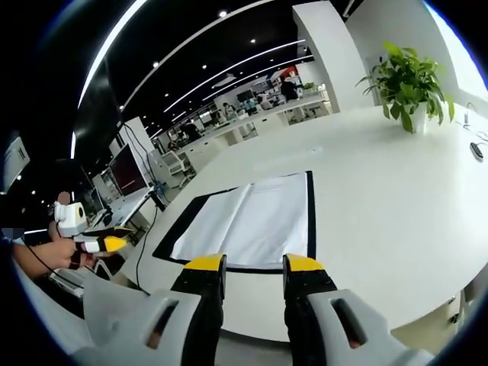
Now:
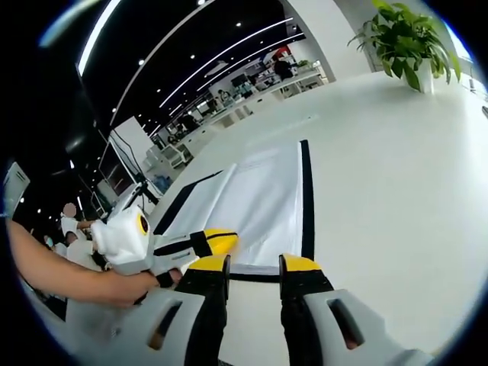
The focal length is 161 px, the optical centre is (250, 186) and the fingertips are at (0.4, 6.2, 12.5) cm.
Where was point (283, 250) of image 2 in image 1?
[288, 252]
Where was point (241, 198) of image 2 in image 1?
[257, 216]
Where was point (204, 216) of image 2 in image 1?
[224, 229]
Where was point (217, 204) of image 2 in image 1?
[235, 220]
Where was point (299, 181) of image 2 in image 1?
[305, 206]
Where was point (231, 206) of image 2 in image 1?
[249, 221]
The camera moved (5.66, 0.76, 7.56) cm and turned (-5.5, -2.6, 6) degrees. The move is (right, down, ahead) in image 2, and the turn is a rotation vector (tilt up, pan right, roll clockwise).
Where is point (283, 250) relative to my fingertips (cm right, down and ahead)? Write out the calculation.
Match in image 1: (288, 252)
Lens distortion: too large to triangulate
Depth by eye ≈ 17.0 cm
Right of the camera ≈ 3.7 cm
Down from the camera ≈ 7.3 cm
Offset = (right, down, depth) − fingertips = (3.7, 7.3, 17.0) − (0.4, 6.2, 12.5) = (3.3, 1.1, 4.5) cm
Between the fingers? no
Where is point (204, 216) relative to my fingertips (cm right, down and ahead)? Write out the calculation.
Match in image 1: (224, 229)
Lens distortion: small
With the camera's turn undone = (224, 229) rotated by (5.5, 2.6, -6) degrees = (236, 215)
Shift in x = 236 − 204 = 32 px
Pixels from centre = 236 − 250 = -14 px
Depth = (focal length × move right − pixels from centre × move ahead) / shift = (161 × 5.66 − (-14) × 7.56) / 32 = (911.26 − (-105.84)) / 32 = 1017.1 / 32 = 31.8 cm
Right of the camera ≈ -9.5 cm
Down from the camera ≈ 6.3 cm
Offset = (right, down, depth) − fingertips = (-9.5, 6.3, 31.8) − (0.4, 6.2, 12.5) = (-9.9, 0.1, 19.3) cm
Between the fingers? no
